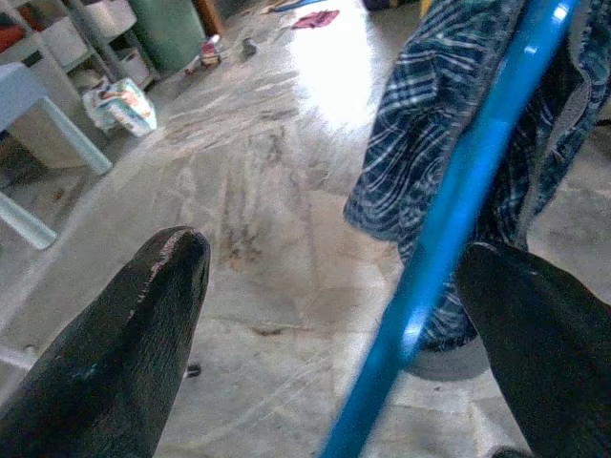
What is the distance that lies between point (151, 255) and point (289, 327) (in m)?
0.90

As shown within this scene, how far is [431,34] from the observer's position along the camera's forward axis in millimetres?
203

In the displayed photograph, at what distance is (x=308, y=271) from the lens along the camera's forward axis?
104.1 cm

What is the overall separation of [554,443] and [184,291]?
2.92 inches

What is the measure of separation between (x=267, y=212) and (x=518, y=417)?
1179mm

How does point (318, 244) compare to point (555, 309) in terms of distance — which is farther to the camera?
point (318, 244)

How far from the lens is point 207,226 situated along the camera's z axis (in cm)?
127.0

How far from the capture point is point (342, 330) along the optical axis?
0.91m

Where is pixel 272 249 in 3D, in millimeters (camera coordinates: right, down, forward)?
(-105, 66, 1128)

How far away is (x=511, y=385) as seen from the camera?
3.15 inches

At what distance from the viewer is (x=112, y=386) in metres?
0.06

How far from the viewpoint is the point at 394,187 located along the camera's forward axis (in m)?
0.31

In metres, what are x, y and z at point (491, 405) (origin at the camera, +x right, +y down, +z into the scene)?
(0.343, 0.338, 0.731)

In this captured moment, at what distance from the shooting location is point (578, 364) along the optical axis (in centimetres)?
6.2

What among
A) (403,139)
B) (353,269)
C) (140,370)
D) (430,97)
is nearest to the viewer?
(140,370)

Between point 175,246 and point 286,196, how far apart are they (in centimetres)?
119.5

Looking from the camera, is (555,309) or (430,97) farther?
(430,97)

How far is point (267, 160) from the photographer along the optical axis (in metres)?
1.44

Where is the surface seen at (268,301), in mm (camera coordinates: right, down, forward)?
(-104, 195, 1010)

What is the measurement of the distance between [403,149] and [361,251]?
77.5cm

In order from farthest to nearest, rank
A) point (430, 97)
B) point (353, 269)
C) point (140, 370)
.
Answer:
1. point (353, 269)
2. point (430, 97)
3. point (140, 370)

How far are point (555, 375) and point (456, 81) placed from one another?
0.17m

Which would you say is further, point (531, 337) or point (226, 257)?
point (226, 257)
